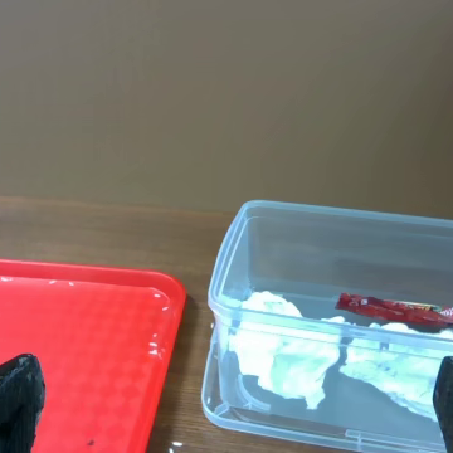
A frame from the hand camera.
gripper advance to level with the red wrapper seen at x=403, y=312 (inches): 10
L/R offset to the red wrapper seen at x=403, y=312 (inches): right: 6
